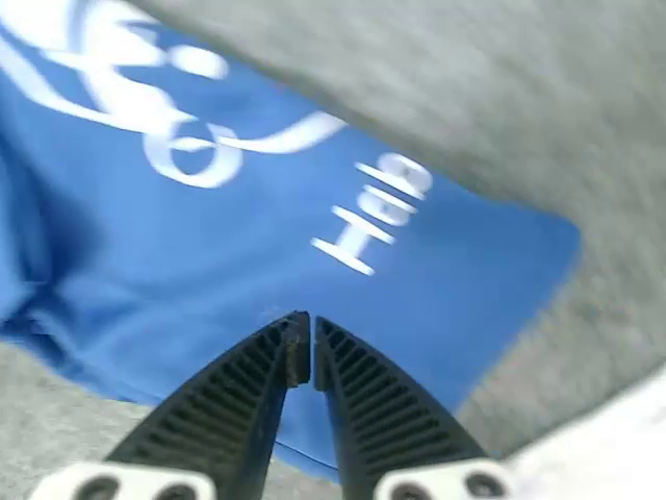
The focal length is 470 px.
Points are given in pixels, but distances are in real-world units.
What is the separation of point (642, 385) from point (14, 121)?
282 millimetres

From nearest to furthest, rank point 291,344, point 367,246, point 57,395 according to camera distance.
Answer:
point 291,344
point 367,246
point 57,395

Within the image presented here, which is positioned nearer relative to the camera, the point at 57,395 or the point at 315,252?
the point at 315,252

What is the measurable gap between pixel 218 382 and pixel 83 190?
118 mm

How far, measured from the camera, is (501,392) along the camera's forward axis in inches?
8.60

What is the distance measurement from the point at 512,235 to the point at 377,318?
0.214 ft

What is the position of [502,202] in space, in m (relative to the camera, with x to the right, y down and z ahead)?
(0.062, -0.019, 0.183)

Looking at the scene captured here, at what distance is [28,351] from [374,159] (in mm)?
173

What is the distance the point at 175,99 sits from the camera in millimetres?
167

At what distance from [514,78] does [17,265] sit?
0.201 m

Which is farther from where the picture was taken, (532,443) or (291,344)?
(532,443)

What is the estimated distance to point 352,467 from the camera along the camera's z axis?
8.3 cm

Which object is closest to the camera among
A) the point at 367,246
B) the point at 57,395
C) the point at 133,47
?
the point at 133,47

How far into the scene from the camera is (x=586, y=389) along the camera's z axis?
21.7 cm

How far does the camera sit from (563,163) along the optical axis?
0.583ft

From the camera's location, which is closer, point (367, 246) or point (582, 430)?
point (367, 246)

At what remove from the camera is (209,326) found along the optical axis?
204 millimetres

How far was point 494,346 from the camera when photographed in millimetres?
209

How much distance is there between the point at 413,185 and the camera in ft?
0.592

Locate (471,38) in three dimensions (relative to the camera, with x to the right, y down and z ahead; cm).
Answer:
(4.4, -7.2, 16.1)

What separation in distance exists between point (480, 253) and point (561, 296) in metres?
0.041

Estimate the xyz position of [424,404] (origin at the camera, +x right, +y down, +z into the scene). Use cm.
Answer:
(1.7, 3.2, 9.6)

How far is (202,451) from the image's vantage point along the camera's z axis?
8.2 cm
